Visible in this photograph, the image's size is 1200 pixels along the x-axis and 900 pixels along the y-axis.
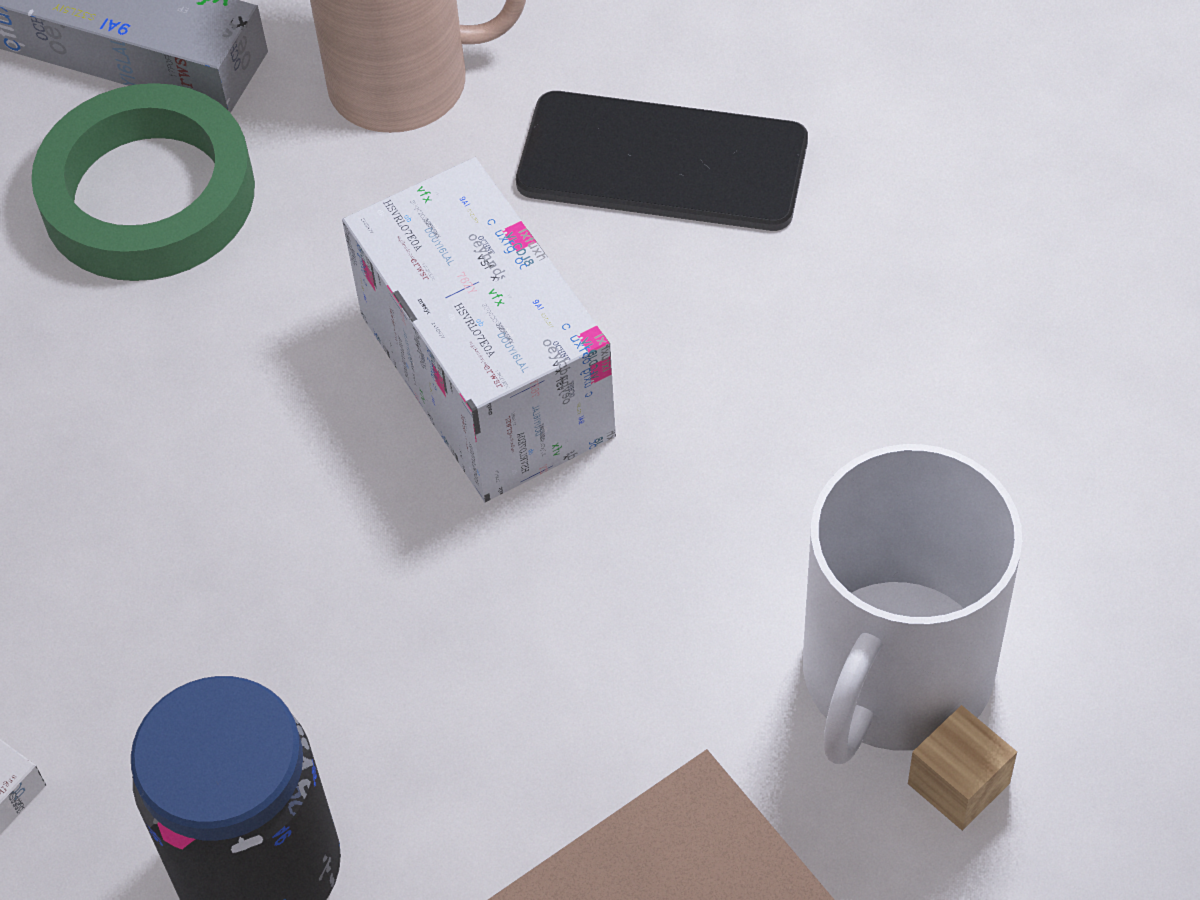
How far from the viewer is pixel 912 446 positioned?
1029 millimetres

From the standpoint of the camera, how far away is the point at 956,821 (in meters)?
1.054

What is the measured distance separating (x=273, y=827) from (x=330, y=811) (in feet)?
0.269

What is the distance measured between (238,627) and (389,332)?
158 mm

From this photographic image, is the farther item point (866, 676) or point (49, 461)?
point (49, 461)

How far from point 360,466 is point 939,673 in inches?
12.01

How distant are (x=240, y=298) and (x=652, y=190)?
0.212 meters

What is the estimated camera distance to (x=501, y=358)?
1105mm

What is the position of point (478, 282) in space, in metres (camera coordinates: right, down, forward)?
(-0.055, -0.076, 1.129)

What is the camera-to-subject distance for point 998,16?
4.292 ft

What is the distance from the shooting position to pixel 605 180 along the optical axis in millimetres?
1247

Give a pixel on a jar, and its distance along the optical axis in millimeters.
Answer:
[234,795], 953 millimeters

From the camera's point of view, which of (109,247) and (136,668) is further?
(109,247)

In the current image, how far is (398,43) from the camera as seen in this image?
1.226 meters

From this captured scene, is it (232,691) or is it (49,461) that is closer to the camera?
(232,691)

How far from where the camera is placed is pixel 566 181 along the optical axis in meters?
1.248

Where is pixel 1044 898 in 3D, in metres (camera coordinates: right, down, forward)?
(0.186, 0.188, 1.038)

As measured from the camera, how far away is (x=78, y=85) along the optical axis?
1307mm
